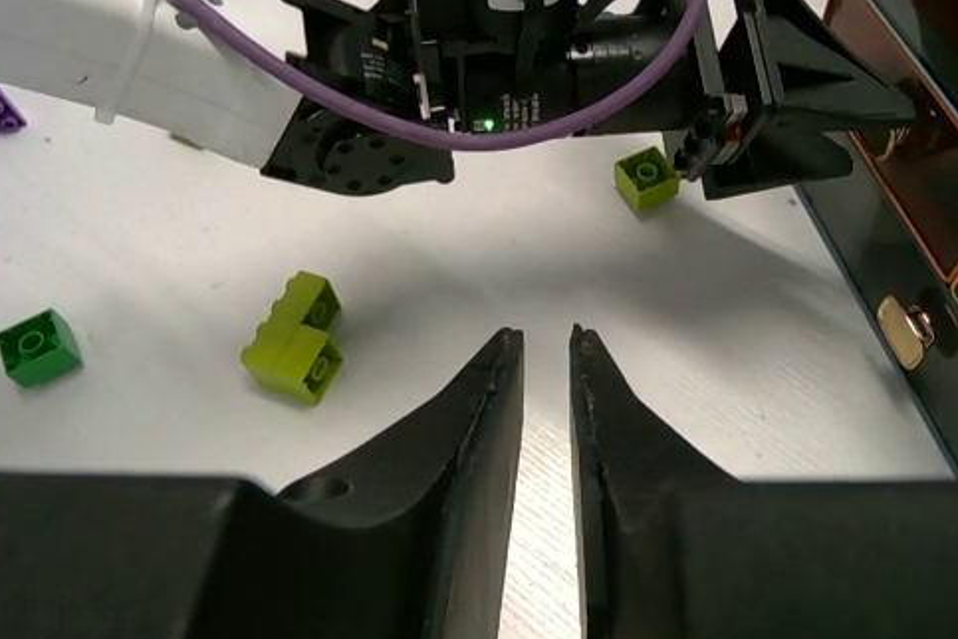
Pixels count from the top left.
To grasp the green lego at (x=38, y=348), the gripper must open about 3.9cm.
